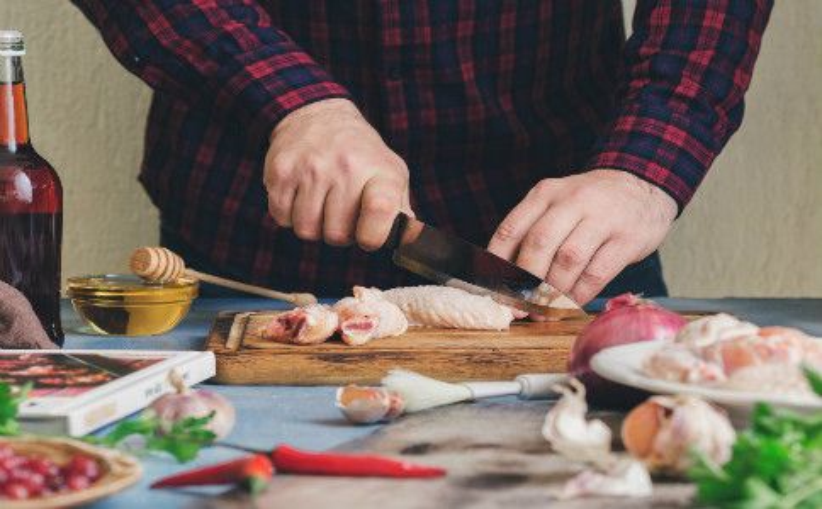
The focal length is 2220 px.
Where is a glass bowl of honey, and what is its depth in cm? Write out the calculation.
Pixel: (131, 304)
Opposite edges: (72, 301), (191, 306)
Size in pixels = √((191 − 72)² + (306 − 301)²) = 119 px
Physical size ≈ 9.8 cm
Distance from the camera = focal length × physical size / size in pixels = 2220 × 9.8 / 119 = 182.8 cm
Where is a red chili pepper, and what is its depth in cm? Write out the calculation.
Pixel: (347, 464)
Opposite edges: (272, 458), (444, 472)
Size in pixels = √((444 − 272)² + (472 − 458)²) = 173 px
Physical size ≈ 10.5 cm
Distance from the camera = focal length × physical size / size in pixels = 2220 × 10.5 / 173 = 134.7 cm
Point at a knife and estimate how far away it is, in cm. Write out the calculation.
Pixel: (467, 268)
Opposite edges: (389, 233), (583, 316)
Size in pixels = √((583 − 389)² + (316 − 233)²) = 211 px
Physical size ≈ 17.9 cm
Distance from the camera = focal length × physical size / size in pixels = 2220 × 17.9 / 211 = 188.3 cm
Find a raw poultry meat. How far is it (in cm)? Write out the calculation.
Pixel: (450, 307)
Opposite edges: (384, 297), (513, 318)
Size in pixels = √((513 − 384)² + (318 − 297)²) = 131 px
Physical size ≈ 10.5 cm
Distance from the camera = focal length × physical size / size in pixels = 2220 × 10.5 / 131 = 177.9 cm
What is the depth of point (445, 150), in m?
2.250
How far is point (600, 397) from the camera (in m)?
1.526
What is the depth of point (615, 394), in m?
1.516
